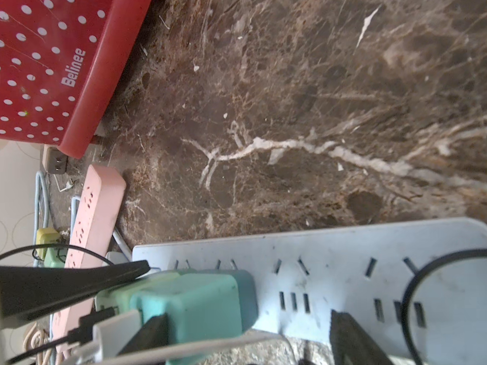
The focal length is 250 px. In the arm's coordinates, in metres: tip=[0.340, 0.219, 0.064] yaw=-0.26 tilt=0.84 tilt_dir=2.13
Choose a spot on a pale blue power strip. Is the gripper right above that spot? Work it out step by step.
Pale blue power strip: at (339, 273)
Spot straight below the gripper: (287, 306)
Error right in the image ~ 0.024 m
Error up in the image ~ 0.018 m
Image right, in the arm's axes = (cos(yaw), sin(yaw)) = (cos(-0.26), sin(-0.26)) = (0.966, -0.257)
Image up, in the arm's axes = (-sin(yaw), cos(yaw)) = (0.257, 0.966)
Move = error right * image right + error up * image up = 0.024 * (0.966, -0.257) + 0.018 * (0.257, 0.966) = (0.028, 0.011) m
Goal = tip + move = (0.340, 0.219) + (0.028, 0.011) = (0.368, 0.230) m
Distance to move = sqrt(0.028**2 + 0.011**2) = 0.030 m
Lined up (within 0.02 m)? 0.030 >= 0.02, so no
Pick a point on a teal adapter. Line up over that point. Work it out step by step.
Teal adapter: at (200, 312)
Spot straight below the gripper: (287, 306)
Error right in the image ~ -0.021 m
Error up in the image ~ 0.003 m
Image right, in the arm's axes = (cos(yaw), sin(yaw)) = (cos(-0.26), sin(-0.26)) = (0.966, -0.257)
Image up, in the arm's axes = (-sin(yaw), cos(yaw)) = (0.257, 0.966)
Move = error right * image right + error up * image up = -0.021 * (0.966, -0.257) + 0.003 * (0.257, 0.966) = (-0.020, 0.008) m
Goal = tip + move = (0.340, 0.219) + (-0.020, 0.008) = (0.320, 0.227) m
Distance to move = sqrt((-0.020)**2 + 0.008**2) = 0.022 m
Lined up already (within 0.02 m)? 0.022 >= 0.02, so no
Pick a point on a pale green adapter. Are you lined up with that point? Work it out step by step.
Pale green adapter: at (112, 296)
Spot straight below the gripper: (287, 306)
Error right in the image ~ -0.076 m
Error up in the image ~ -0.001 m
Image right, in the arm's axes = (cos(yaw), sin(yaw)) = (cos(-0.26), sin(-0.26)) = (0.966, -0.257)
Image up, in the arm's axes = (-sin(yaw), cos(yaw)) = (0.257, 0.966)
Move = error right * image right + error up * image up = -0.076 * (0.966, -0.257) + (-0.001) * (0.257, 0.966) = (-0.074, 0.019) m
Goal = tip + move = (0.340, 0.219) + (-0.074, 0.019) = (0.266, 0.238) m
Distance to move = sqrt((-0.074)**2 + 0.019**2) = 0.076 m
Lined up (within 0.02 m)? 0.076 >= 0.02, so no
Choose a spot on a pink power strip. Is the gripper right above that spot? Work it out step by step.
Pink power strip: at (97, 212)
Spot straight below the gripper: (287, 306)
Error right in the image ~ -0.230 m
Error up in the image ~ 0.035 m
Image right, in the arm's axes = (cos(yaw), sin(yaw)) = (cos(-0.26), sin(-0.26)) = (0.966, -0.257)
Image up, in the arm's axes = (-sin(yaw), cos(yaw)) = (0.257, 0.966)
Move = error right * image right + error up * image up = -0.230 * (0.966, -0.257) + 0.035 * (0.257, 0.966) = (-0.213, 0.093) m
Goal = tip + move = (0.340, 0.219) + (-0.213, 0.093) = (0.127, 0.312) m
Distance to move = sqrt((-0.213)**2 + 0.093**2) = 0.232 m
Lined up (within 0.02 m)? 0.232 >= 0.02, so no
